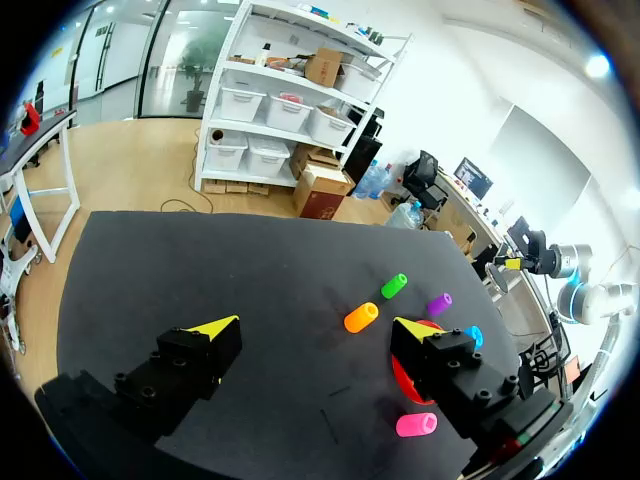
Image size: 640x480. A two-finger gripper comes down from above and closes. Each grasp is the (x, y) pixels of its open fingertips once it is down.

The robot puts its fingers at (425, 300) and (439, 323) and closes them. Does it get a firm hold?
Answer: No

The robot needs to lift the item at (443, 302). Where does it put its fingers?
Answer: [[432, 296], [443, 315]]

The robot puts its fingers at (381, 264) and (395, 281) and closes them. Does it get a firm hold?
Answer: No

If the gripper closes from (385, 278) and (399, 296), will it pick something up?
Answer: Yes

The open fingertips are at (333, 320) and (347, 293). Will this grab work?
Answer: No

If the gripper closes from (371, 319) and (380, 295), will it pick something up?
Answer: No

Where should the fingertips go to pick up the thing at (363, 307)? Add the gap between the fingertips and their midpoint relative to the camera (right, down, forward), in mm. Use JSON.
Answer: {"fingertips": [[349, 307], [368, 331]], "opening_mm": 50, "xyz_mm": [51, 117, 310]}

